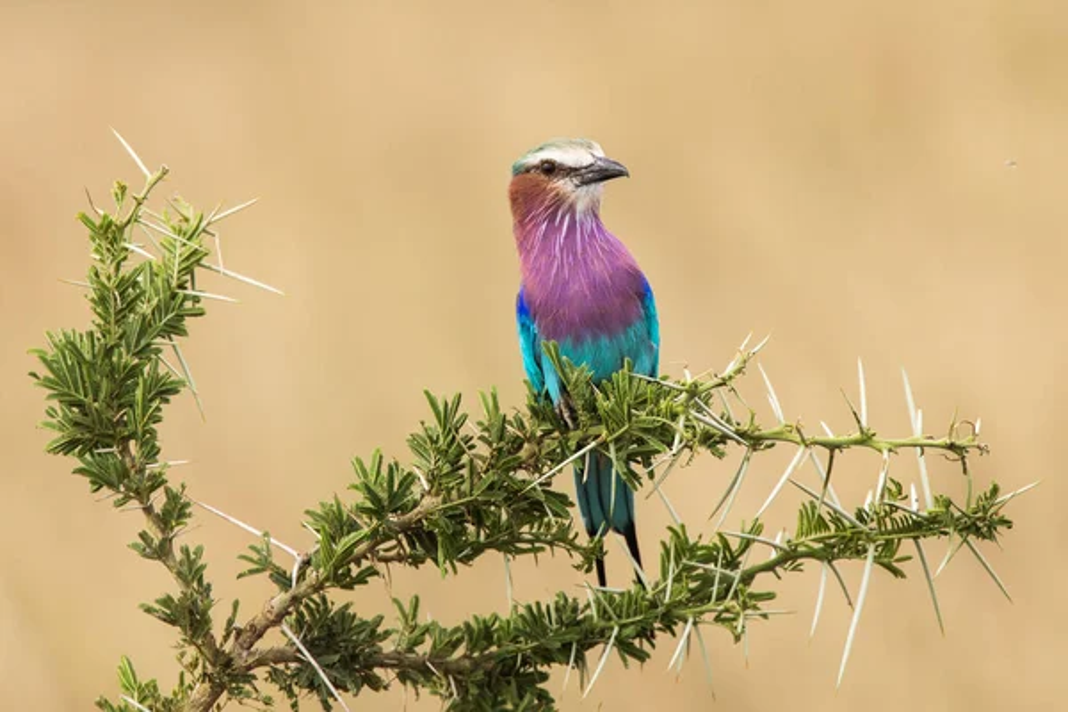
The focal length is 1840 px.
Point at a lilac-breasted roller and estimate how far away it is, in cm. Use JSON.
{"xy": [581, 299], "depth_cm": 89.8}
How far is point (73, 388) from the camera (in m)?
0.640
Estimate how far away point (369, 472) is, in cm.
64.8
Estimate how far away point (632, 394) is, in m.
0.663
